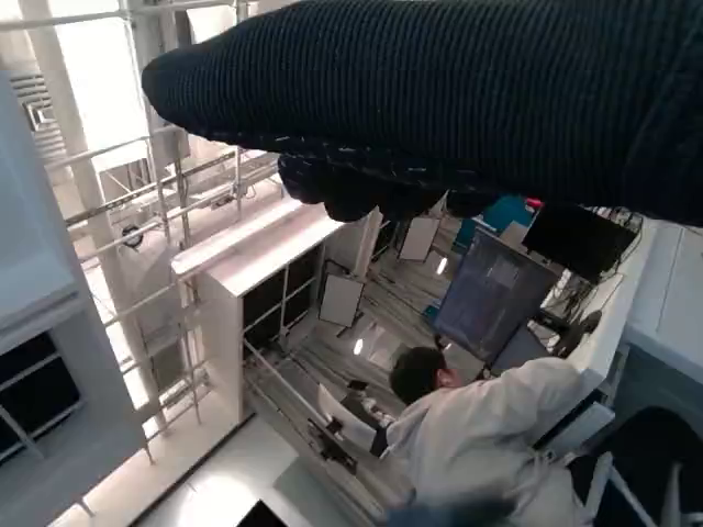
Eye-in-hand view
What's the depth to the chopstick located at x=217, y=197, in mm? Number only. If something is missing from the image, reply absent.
absent
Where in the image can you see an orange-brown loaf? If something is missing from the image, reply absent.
absent
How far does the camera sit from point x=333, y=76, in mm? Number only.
67
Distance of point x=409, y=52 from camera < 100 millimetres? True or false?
true
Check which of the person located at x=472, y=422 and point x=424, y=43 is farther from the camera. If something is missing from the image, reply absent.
person located at x=472, y=422
